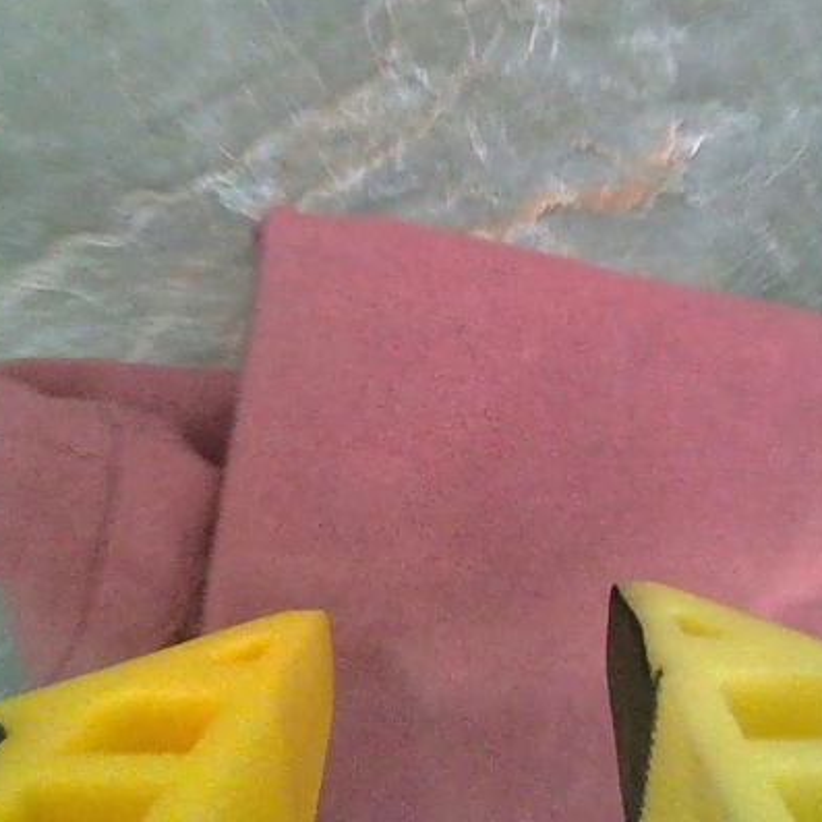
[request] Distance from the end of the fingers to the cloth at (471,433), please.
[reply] 37 mm
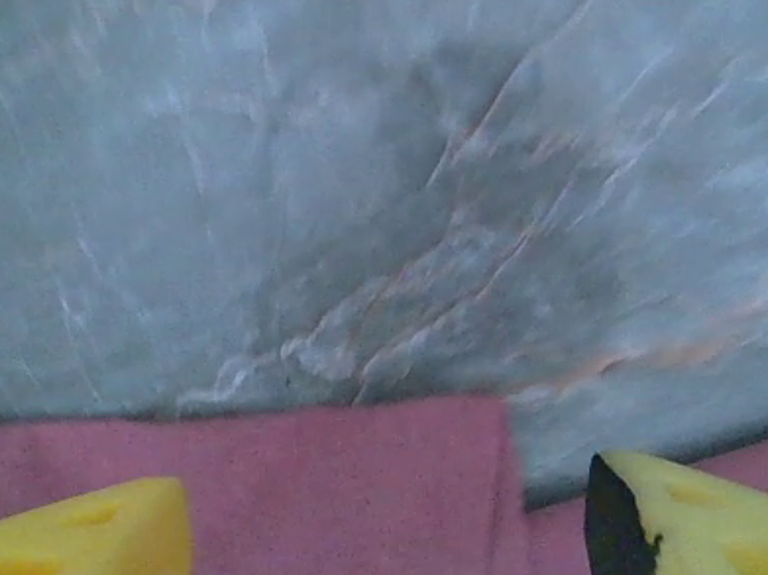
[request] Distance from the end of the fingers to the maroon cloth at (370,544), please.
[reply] 60 mm
